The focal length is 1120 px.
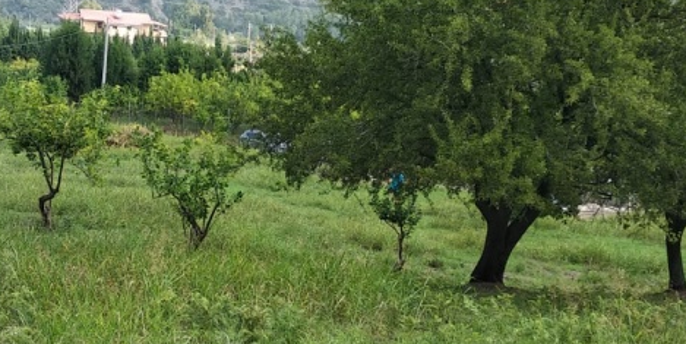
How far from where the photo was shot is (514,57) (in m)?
13.4

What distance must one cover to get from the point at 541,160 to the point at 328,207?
1137 centimetres

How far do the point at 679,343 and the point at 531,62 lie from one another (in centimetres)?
446

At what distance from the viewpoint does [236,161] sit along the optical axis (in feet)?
55.6

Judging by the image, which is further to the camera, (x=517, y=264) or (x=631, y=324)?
(x=517, y=264)

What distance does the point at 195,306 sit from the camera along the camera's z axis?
31.0ft

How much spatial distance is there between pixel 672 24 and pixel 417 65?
3.67m

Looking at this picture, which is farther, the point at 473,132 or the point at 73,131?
the point at 73,131

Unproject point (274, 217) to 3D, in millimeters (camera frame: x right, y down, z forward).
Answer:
(-1302, 858, 21138)

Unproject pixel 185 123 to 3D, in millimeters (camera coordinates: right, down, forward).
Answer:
(-6639, -2027, 46899)

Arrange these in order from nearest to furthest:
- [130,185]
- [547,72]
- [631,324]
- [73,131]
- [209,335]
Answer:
[209,335]
[631,324]
[547,72]
[73,131]
[130,185]

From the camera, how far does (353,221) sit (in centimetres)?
2171

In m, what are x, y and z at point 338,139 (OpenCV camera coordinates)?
(-0.06, -0.42, 14.81)

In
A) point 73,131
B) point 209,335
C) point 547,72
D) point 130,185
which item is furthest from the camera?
point 130,185

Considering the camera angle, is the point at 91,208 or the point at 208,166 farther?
the point at 91,208

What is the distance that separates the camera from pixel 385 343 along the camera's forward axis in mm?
9733

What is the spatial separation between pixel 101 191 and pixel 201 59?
33.9 metres

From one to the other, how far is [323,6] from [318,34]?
59cm

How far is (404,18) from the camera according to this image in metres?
14.6

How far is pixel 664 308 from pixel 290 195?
1394 centimetres

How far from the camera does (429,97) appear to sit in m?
14.0

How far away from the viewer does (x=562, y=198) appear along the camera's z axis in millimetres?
14237

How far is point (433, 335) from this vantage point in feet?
32.6
